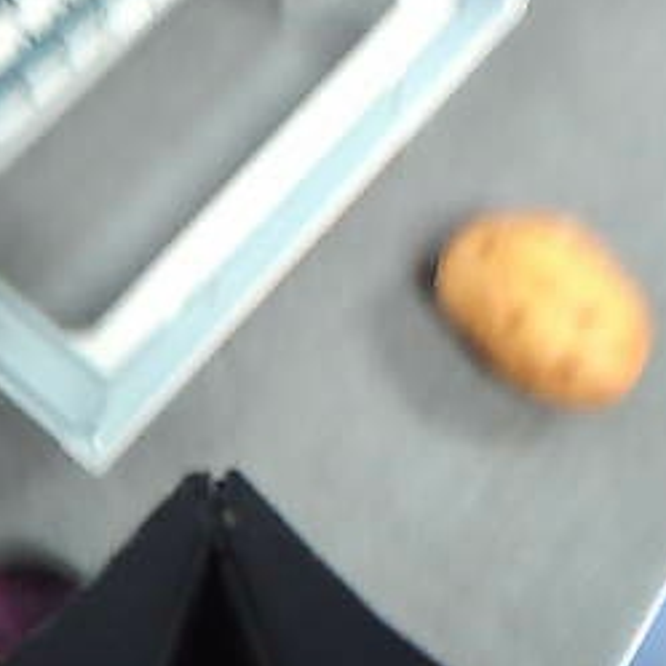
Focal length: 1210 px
Tell me how far into the scene the potato @ (533,290) sits, measured from the camera.
Answer:
49.7 cm
Can I get the width of the potato @ (533,290)?
Answer:
9.4 cm
